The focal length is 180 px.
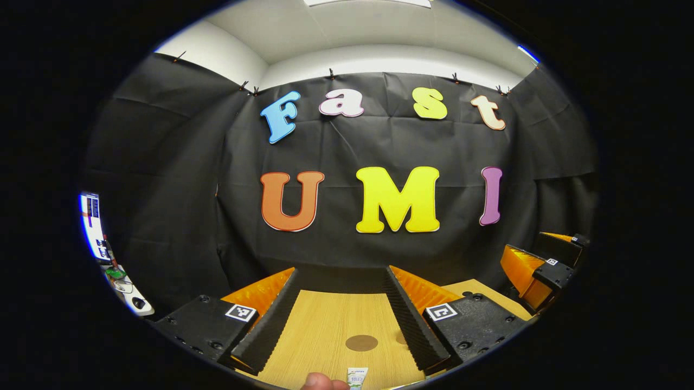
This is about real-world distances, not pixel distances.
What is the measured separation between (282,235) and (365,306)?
46.3cm

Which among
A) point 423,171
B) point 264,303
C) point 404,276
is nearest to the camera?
point 264,303

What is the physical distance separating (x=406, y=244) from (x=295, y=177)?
0.546 m

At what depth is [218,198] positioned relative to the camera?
67.3 cm

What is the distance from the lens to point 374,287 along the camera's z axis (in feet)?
2.133

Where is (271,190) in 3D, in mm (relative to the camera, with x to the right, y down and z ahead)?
(-312, -46, 683)

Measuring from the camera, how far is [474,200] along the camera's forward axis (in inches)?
23.82

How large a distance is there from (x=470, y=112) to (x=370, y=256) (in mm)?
986

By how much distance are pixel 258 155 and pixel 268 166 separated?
0.089 m

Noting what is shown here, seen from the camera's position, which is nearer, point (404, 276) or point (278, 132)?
point (404, 276)

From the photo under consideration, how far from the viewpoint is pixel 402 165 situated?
649mm

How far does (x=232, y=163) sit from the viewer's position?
67.9cm

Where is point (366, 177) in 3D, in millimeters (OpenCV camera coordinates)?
(80, -99, 660)

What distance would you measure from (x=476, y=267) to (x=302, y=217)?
2.866 ft

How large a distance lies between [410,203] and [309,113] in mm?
631

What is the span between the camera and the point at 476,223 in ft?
1.970

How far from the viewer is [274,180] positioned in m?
0.684

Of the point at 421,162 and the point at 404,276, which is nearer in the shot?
the point at 404,276

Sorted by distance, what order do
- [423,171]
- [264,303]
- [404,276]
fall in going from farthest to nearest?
[423,171] > [404,276] > [264,303]

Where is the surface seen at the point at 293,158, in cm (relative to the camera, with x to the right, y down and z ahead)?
(-22.2, -19.6, 68.7)

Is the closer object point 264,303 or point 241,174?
point 264,303

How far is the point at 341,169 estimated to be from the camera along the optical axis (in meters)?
0.673

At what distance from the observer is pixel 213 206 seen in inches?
25.66
